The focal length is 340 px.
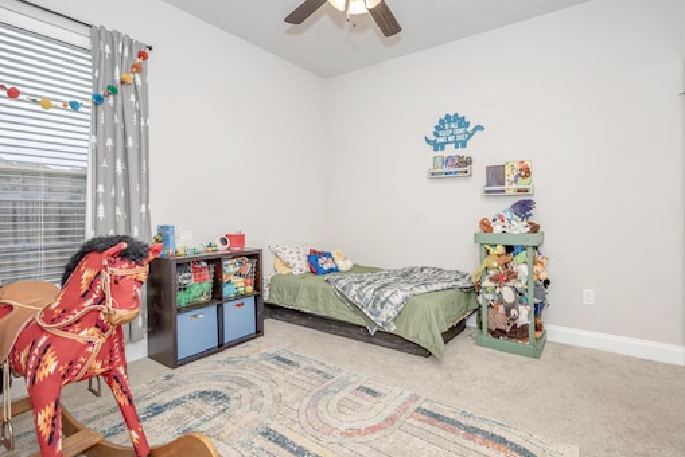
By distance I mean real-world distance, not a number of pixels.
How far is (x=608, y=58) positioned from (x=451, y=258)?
2.04 metres

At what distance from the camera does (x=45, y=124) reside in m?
2.31

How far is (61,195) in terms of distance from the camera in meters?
2.40

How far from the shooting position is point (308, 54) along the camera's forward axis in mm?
3627

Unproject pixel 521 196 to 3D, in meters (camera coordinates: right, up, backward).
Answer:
(1.56, 0.28, -2.82)

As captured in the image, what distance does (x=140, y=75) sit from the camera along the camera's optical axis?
2667mm

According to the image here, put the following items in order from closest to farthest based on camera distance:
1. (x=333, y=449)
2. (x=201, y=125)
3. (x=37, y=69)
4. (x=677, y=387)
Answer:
(x=333, y=449) < (x=677, y=387) < (x=37, y=69) < (x=201, y=125)

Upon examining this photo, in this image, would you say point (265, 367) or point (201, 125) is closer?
point (265, 367)

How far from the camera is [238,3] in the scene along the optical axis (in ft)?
9.23

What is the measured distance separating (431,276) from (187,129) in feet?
7.96

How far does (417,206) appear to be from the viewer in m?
3.50

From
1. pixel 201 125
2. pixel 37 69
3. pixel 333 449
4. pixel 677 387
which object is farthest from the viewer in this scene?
pixel 201 125

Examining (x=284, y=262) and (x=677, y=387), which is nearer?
(x=677, y=387)

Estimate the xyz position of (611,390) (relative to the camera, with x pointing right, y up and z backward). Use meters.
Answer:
(1.60, -0.96, -1.86)

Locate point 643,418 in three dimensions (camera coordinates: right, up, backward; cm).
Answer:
(154, -97, -158)

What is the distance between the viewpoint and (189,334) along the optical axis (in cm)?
257

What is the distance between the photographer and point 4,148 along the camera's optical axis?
2172 millimetres

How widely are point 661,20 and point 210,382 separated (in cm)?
392

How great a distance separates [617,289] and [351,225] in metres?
2.62

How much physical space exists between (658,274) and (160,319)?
11.8 feet

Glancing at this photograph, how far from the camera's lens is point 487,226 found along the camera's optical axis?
8.72 ft

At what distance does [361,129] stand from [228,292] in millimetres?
2304

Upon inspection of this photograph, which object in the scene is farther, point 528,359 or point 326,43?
point 326,43
